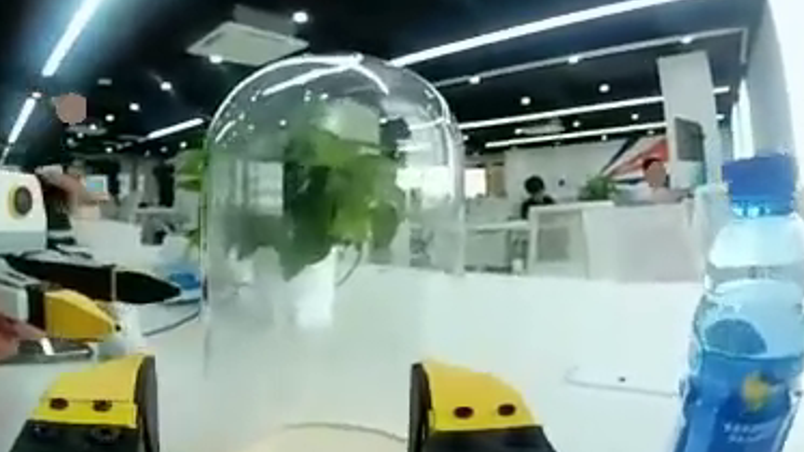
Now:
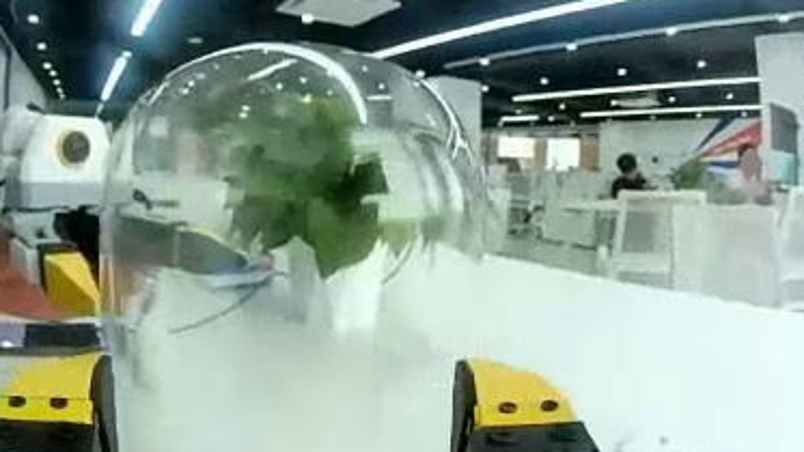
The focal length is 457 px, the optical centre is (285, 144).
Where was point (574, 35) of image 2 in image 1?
[477, 68]
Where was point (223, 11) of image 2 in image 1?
[133, 52]
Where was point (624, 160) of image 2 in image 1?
[531, 183]
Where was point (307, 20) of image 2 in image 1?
[215, 60]
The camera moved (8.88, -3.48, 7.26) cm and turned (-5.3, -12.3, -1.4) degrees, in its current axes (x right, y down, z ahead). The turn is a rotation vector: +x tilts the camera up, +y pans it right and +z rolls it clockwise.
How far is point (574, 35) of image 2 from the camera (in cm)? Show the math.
Same point in image 1: (477, 68)
Lens distortion: too large to triangulate
Depth by eye ≈ 400.5 cm
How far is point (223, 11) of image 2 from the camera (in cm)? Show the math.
Same point in image 1: (133, 52)
Lens distortion: too large to triangulate
Depth by eye ≈ 471.6 cm
